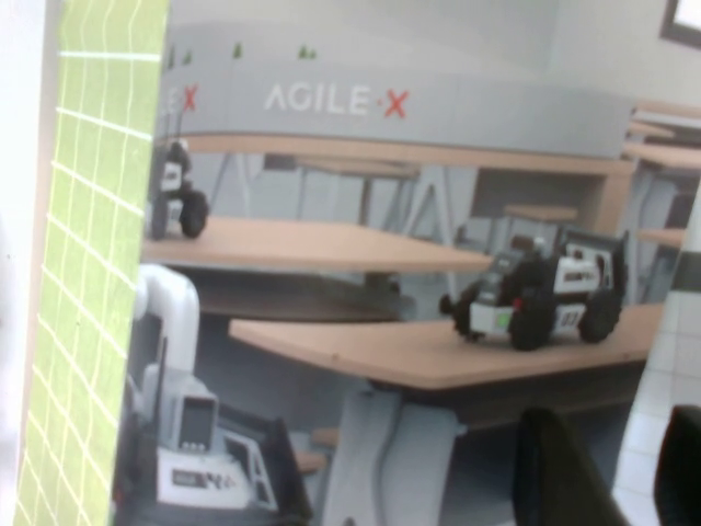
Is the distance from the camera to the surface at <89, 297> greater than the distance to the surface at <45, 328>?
No

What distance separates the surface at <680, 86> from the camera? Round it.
About 13 centimeters

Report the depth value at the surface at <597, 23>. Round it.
About 14 centimeters

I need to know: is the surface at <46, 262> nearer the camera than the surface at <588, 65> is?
No

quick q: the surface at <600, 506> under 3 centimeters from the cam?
No

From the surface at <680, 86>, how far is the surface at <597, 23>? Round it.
About 2 centimeters

